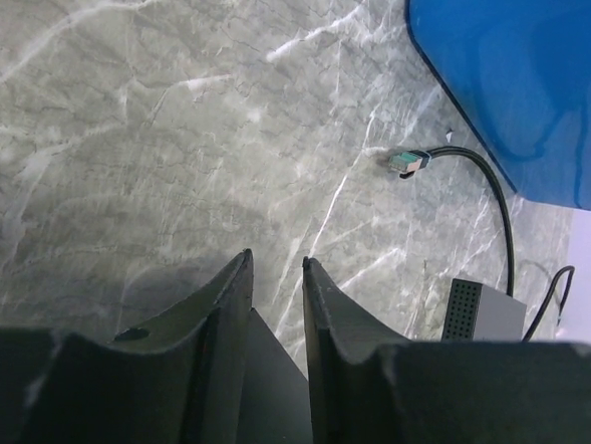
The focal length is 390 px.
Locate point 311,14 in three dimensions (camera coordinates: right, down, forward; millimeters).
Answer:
(8, -101, 190)

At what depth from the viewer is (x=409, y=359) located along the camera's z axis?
0.033 metres

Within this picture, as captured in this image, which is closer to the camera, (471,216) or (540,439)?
(540,439)

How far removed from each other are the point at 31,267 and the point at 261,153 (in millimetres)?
97

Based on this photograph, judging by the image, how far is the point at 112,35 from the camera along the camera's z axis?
0.125 meters

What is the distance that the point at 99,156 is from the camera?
12.5 cm

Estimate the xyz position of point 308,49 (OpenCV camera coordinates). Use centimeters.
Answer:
(0.6, -8.4, 19.0)

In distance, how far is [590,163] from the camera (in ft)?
1.064

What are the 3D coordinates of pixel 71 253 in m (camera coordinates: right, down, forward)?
(-0.070, 0.010, 0.122)

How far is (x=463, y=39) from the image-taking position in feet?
0.797

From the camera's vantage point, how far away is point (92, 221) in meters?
0.126

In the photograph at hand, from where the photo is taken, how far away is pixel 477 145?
0.360 meters

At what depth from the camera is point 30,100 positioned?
111 mm

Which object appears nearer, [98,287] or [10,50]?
[10,50]

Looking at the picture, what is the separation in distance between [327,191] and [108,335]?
125 mm

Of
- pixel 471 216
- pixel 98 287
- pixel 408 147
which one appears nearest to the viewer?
pixel 98 287

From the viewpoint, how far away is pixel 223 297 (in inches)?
3.93

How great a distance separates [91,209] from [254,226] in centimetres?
6.9

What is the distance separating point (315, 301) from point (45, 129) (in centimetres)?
9.3

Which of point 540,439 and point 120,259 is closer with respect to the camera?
point 540,439

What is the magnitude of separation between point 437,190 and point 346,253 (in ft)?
0.405

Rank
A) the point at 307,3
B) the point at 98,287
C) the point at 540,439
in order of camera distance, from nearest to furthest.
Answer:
the point at 540,439, the point at 98,287, the point at 307,3
